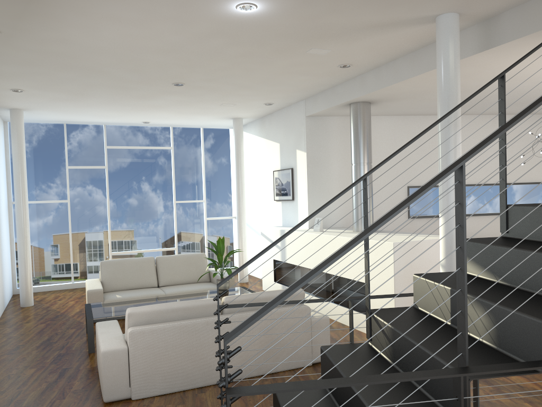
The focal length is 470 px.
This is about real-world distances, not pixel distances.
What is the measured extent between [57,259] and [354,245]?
6.43 metres

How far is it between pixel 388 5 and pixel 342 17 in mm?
308

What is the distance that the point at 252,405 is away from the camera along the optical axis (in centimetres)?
281

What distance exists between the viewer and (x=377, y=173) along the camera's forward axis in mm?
5810

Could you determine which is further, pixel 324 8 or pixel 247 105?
pixel 247 105

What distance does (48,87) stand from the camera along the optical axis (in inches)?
183

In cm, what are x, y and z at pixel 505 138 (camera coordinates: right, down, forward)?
(118, -39, 237)

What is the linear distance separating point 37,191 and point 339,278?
4.65 metres

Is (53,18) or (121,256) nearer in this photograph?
(53,18)

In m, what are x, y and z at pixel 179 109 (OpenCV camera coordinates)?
(-1.18, -1.36, 6.06)

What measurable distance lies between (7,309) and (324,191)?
409cm

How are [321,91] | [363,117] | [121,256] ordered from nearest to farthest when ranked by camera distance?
[363,117] < [321,91] < [121,256]

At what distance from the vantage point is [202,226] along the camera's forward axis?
7713 mm

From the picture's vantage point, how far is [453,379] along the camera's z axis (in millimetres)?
1414

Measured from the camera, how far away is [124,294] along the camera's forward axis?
201 inches

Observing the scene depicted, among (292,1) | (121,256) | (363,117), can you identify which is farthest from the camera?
(121,256)

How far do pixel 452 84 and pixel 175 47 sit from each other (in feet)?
6.65

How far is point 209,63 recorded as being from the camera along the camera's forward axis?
403cm

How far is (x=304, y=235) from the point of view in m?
5.17

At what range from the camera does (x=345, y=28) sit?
329cm

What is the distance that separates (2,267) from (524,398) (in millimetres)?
5565

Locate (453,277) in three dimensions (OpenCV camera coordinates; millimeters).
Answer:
(875, 295, 2246)
